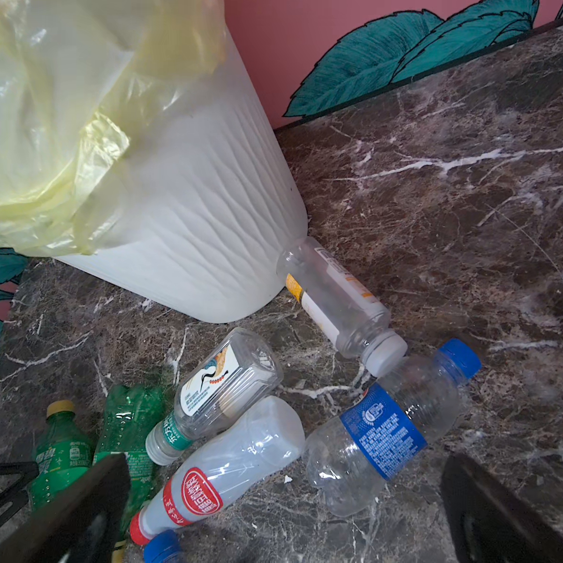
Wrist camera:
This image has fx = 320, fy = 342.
When the gripper slides sideways to push the orange-label bottle at (338,297), which side of the gripper leads, right or left, from the camera's view?
right
If the orange-label bottle at (338,297) tows the red-label bottle at (226,468) behind it, which way is the pair heading in the image, left or right?
right
Dragging a cursor across the photo from the right edge to the left edge, which would it pass first, the red-label bottle at (226,468) or the blue-label bottle at (386,428)?
the blue-label bottle
Compared with the red-label bottle at (226,468), does the orange-label bottle at (338,297) have more room between it and the photo's bottom edge?
yes
If the camera image were mistakenly flipped horizontally, would the blue-label bottle at (386,428) appear to the right or left of the gripper?
left
